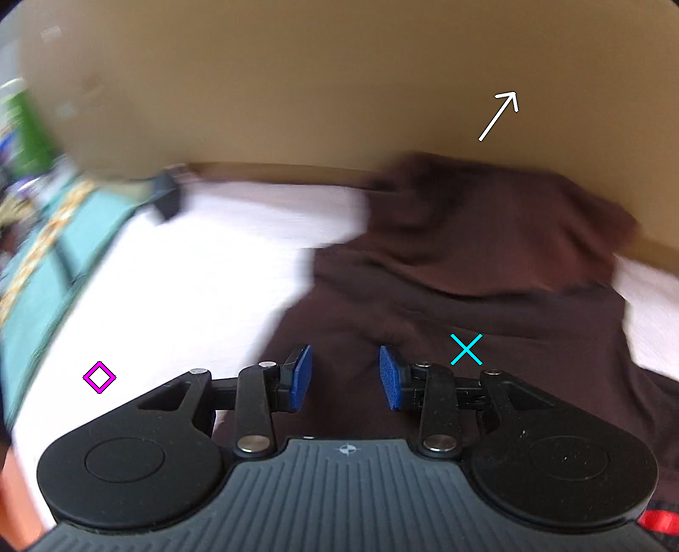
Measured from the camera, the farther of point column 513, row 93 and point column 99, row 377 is point column 99, row 377.
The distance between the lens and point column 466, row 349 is 15.4 centimeters.
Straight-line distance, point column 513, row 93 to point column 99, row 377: 35.6 centimeters.
